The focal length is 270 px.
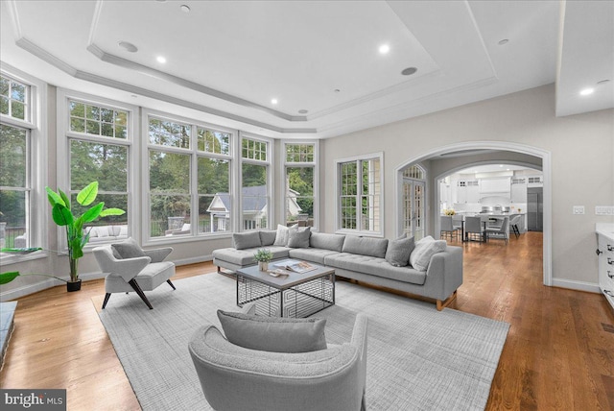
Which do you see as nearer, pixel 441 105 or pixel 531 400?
pixel 531 400

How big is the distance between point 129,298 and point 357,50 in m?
4.47

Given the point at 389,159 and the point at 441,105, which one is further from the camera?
the point at 389,159

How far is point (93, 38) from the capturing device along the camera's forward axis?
3207mm

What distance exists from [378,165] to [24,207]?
6.38m

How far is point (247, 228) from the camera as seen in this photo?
6.96 meters

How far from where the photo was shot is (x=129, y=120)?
16.7 ft

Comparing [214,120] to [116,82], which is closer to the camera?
[116,82]

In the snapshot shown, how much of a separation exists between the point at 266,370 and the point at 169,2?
328 centimetres

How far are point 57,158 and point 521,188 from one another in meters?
15.5

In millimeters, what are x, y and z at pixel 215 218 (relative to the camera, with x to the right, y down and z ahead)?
(-2150, 304, 6418)

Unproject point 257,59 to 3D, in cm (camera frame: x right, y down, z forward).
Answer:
(-67, -199, 373)

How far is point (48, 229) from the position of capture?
13.9 feet

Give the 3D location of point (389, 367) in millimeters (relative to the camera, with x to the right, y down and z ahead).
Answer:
(660, 1286, 2176)

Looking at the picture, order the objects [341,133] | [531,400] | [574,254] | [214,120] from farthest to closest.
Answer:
1. [341,133]
2. [214,120]
3. [574,254]
4. [531,400]

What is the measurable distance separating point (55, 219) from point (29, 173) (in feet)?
3.13

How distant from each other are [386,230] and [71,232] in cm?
567

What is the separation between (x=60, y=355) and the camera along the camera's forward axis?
2381mm

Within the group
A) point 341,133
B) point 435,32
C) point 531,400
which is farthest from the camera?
point 341,133

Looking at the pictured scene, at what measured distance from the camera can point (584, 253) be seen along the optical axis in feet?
12.9

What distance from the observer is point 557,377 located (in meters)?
2.06

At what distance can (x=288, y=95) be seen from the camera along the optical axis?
5.03 metres

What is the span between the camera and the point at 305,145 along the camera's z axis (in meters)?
7.48
